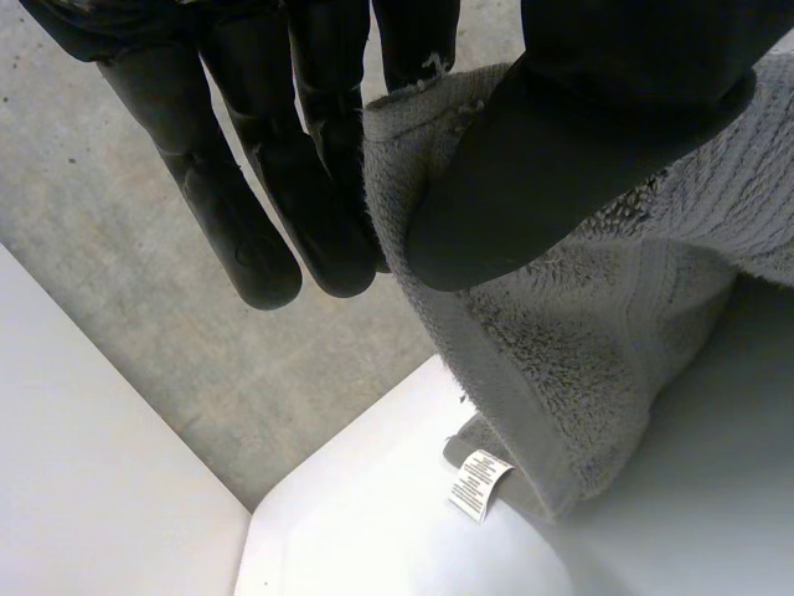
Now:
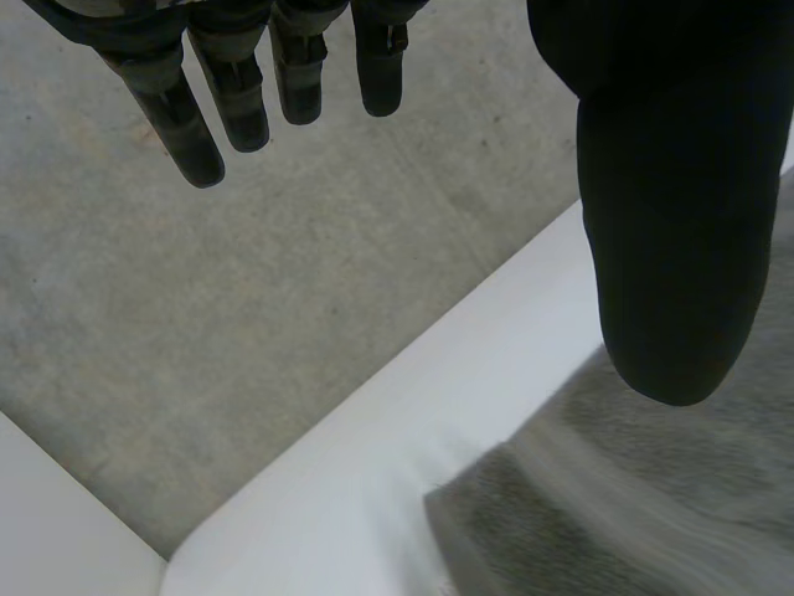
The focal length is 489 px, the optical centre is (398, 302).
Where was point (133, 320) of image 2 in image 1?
[224, 284]
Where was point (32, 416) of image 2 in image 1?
[136, 370]
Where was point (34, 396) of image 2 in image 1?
[137, 352]
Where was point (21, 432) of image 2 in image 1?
[127, 383]
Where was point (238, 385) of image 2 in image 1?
[318, 349]
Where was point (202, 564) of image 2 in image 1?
[287, 511]
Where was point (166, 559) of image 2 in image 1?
[250, 511]
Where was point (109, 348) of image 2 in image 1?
[202, 309]
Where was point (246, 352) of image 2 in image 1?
[325, 317]
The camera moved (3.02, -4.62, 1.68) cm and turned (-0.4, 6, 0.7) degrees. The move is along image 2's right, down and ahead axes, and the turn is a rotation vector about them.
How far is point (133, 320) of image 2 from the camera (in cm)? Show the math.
Match in image 1: (224, 284)
Lens distortion: small
With the camera's turn undone = (224, 284) rotated by (0.4, -6, -0.7) degrees = (164, 282)
Disparity in y = 282 − 320 = -38 px
Pixels from centre = 282 − 302 = -20 px
Depth = (focal length × move down − pixels from centre × move ahead) / disparity = (489 × (-4.62) − (-20) × 1.68) / (-38) = (-2259.18 − (-33.6)) / (-38) = -2225.58 / (-38) = 58.6 cm
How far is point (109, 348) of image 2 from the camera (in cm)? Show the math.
Match in image 1: (202, 309)
Lens distortion: small
With the camera's turn undone = (202, 309) rotated by (0.4, -6, -0.7) degrees = (140, 309)
Disparity in y = 309 − 348 = -39 px
Pixels from centre = 309 − 302 = 7 px
Depth = (focal length × move down − pixels from centre × move ahead) / disparity = (489 × (-4.62) − 7 × 1.68) / (-39) = (-2259.18 − 11.76) / (-39) = -2270.94 / (-39) = 58.2 cm
